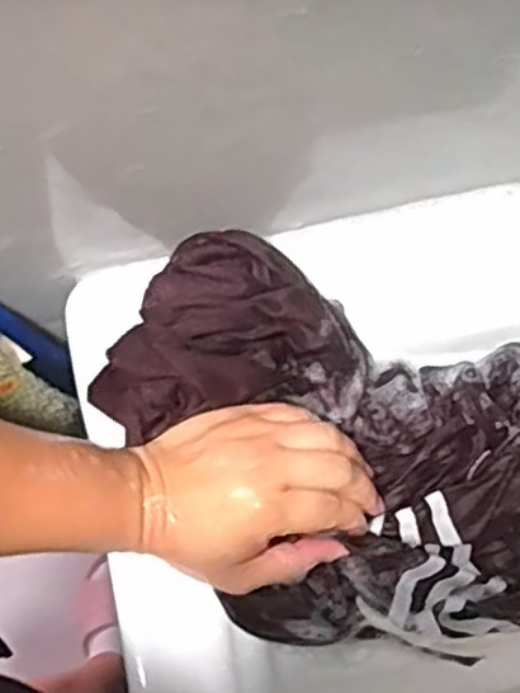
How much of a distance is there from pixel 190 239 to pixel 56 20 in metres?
0.161

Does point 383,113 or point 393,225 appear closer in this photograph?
point 383,113

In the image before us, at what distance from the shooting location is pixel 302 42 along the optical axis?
360 millimetres

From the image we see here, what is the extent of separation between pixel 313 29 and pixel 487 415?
22.6 centimetres

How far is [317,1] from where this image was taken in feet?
1.114

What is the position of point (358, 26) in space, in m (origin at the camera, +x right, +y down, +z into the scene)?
(0.041, -0.124, 0.355)

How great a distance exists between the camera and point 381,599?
1.462 ft

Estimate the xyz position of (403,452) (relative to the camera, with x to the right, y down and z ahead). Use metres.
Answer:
(0.083, 0.061, 0.476)

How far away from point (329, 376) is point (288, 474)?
0.087 metres

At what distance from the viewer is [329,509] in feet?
1.366

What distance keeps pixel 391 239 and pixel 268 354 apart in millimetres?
103

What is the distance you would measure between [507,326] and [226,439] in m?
0.191

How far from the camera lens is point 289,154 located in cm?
42.9

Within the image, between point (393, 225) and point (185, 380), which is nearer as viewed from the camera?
point (185, 380)

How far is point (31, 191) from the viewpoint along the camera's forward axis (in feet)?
1.401

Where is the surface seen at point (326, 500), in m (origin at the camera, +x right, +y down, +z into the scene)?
(0.034, 0.077, 0.415)

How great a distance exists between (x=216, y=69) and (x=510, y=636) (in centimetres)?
32.4

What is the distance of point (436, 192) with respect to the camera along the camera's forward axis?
0.489m

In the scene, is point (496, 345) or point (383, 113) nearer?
point (383, 113)

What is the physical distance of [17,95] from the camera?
368 millimetres

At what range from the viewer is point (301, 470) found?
41.3 cm
